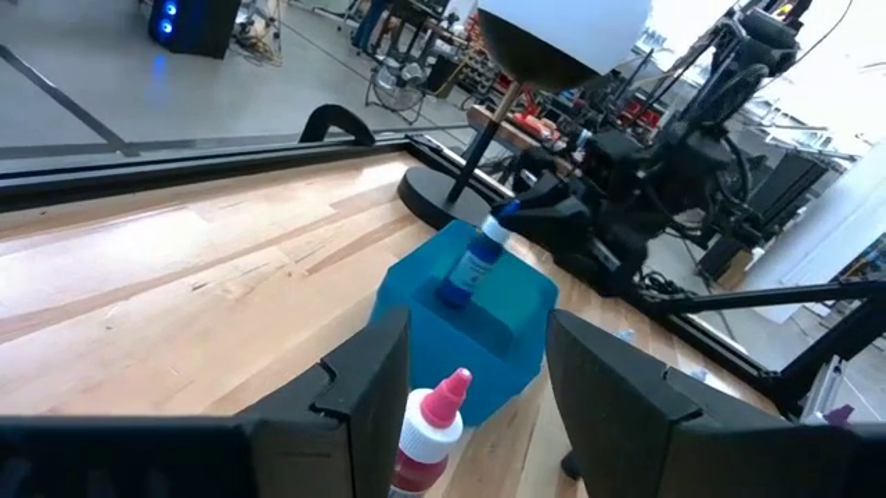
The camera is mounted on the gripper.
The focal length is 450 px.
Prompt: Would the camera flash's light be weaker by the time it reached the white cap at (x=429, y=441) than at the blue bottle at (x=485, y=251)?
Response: No

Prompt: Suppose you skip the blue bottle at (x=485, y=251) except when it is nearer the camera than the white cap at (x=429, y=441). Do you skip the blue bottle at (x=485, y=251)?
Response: Yes

